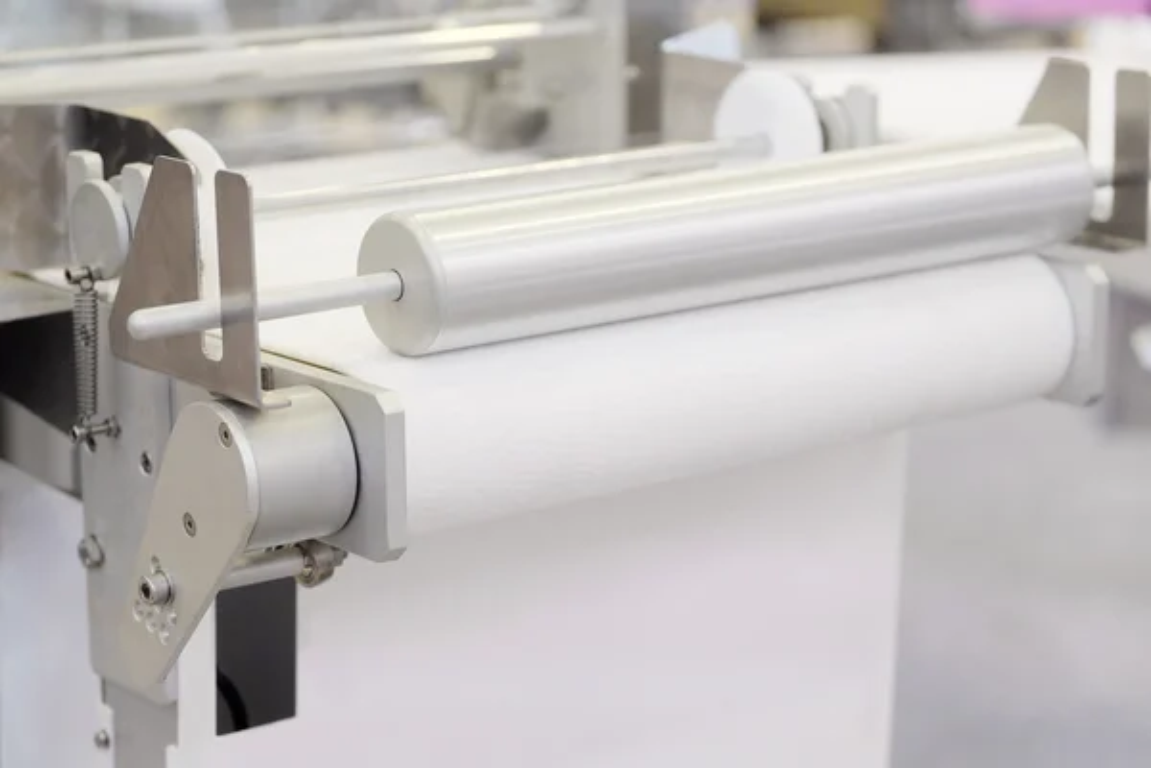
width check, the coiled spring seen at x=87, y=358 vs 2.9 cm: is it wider no
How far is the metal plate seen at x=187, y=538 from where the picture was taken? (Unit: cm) ~132.9 cm
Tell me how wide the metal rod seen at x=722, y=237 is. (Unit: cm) ~6.9 cm
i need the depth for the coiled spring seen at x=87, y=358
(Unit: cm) ~146.0 cm
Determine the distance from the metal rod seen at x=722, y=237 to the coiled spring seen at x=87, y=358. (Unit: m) ~0.351 m
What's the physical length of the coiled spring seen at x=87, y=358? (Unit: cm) ~9.8 cm
